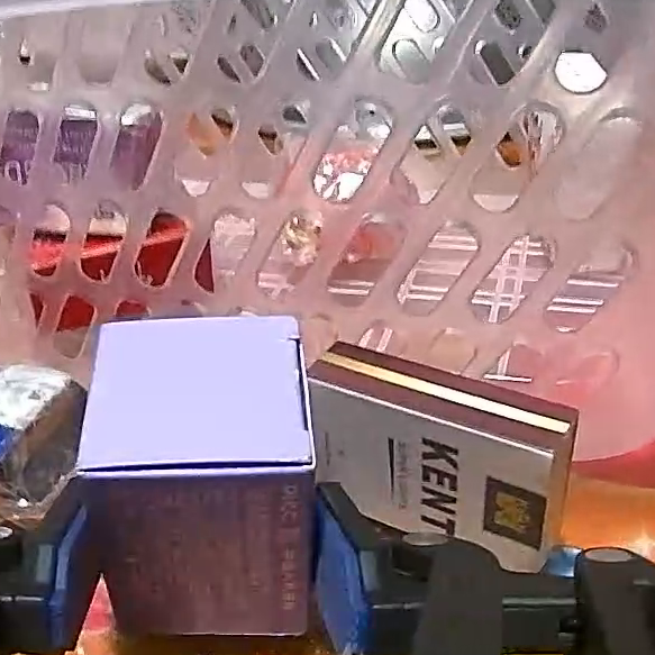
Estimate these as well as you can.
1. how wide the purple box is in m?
0.033
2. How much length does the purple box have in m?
0.054
